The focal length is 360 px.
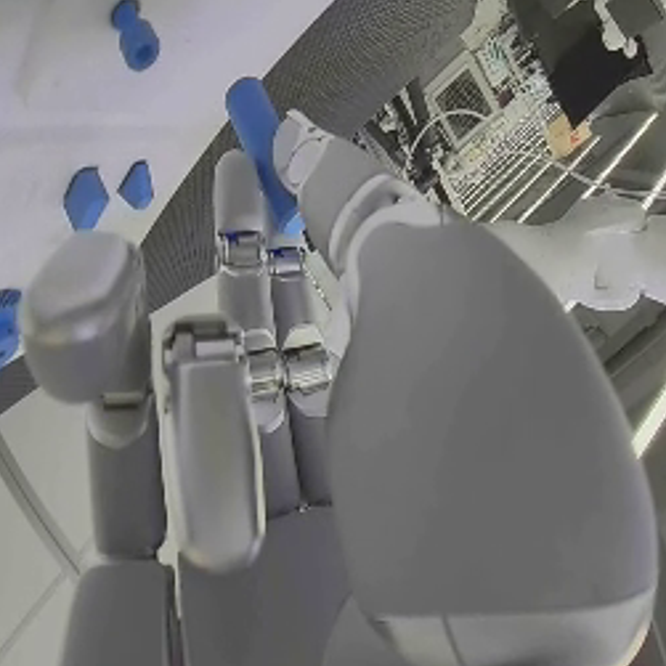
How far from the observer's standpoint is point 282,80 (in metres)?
0.247

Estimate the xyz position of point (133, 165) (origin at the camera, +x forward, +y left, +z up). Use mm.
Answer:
(183, 118, 75)

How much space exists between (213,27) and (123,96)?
0.162 ft

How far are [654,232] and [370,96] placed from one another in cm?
38.7

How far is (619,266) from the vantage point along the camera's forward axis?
328mm

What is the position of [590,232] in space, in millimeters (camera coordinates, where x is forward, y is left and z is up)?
(338, -296, 88)

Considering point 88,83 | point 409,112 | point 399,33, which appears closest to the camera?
point 88,83

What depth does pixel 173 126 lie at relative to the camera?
0.186m

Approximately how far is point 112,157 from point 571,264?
0.429m

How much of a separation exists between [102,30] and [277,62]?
5.76 inches

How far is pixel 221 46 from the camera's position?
0.510ft

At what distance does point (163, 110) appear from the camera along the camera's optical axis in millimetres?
165

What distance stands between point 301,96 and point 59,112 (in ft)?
0.743

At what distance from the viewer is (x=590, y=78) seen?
6.329 feet

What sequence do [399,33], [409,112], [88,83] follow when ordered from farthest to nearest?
[409,112]
[399,33]
[88,83]

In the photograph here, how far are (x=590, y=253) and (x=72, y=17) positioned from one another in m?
0.462

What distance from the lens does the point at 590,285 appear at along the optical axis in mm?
351

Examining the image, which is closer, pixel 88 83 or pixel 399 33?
pixel 88 83

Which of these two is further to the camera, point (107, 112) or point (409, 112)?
point (409, 112)

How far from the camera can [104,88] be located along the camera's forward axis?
121mm

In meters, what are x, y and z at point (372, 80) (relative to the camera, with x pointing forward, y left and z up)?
(0.384, -0.045, 0.242)

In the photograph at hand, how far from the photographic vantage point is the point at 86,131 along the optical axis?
132mm

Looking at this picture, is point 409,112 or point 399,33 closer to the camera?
point 399,33
